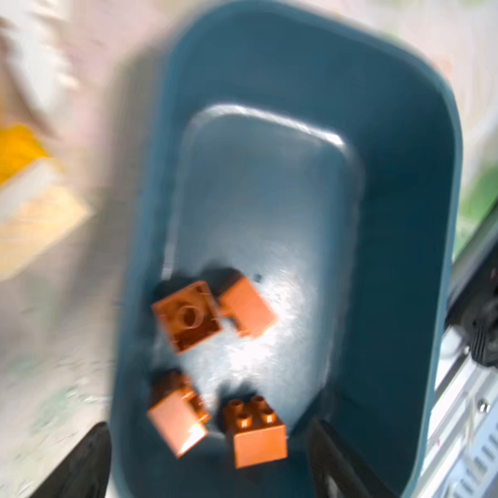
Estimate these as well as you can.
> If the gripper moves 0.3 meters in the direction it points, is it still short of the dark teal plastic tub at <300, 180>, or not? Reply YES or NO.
NO.
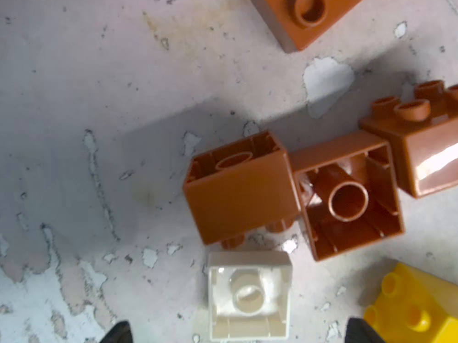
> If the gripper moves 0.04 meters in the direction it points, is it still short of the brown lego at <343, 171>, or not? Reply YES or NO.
NO.
